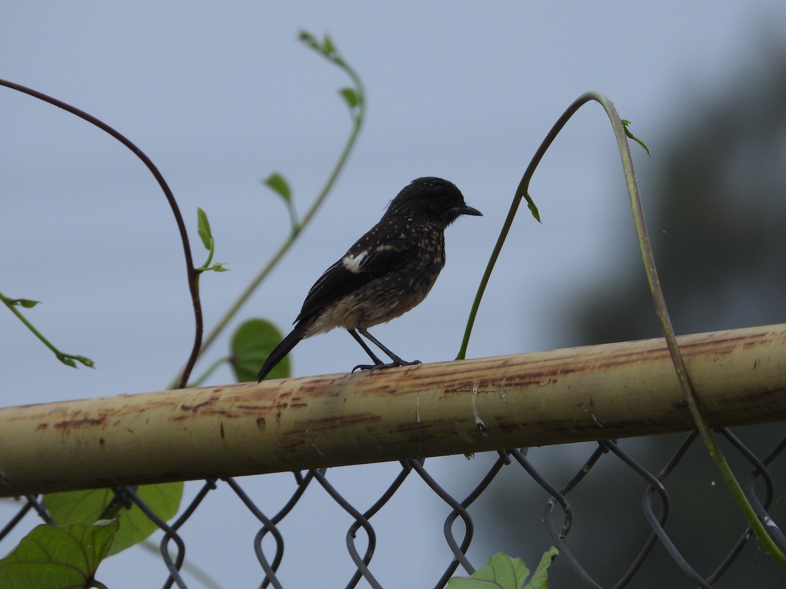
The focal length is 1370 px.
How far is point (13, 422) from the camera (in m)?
0.476
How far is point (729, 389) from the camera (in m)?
0.367
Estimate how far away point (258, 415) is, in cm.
43.9
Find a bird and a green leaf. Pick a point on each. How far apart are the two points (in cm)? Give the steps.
Bird: at (381, 271), depth ≈ 63.2 cm
Green leaf: at (126, 517), depth ≈ 52.9 cm
Difference across the image ≈ 13.7 cm
Depth difference = 63.2 - 52.9 = 10.3 cm
Straight-line distance = √(difference across the image² + depth difference²) = √(13.7² + 10.3²) = 17.1 cm
